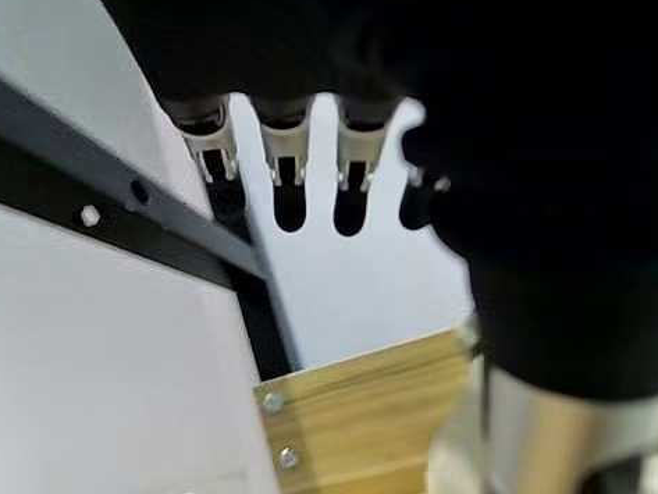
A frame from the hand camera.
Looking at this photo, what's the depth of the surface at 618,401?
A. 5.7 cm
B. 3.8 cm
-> A.
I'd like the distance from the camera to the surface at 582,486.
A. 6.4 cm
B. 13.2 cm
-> A.
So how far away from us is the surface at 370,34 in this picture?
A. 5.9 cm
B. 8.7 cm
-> A.
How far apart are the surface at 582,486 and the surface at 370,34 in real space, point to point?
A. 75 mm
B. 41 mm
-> A.
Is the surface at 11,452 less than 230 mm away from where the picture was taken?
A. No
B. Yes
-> B.
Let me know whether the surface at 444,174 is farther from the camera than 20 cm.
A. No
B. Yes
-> A.
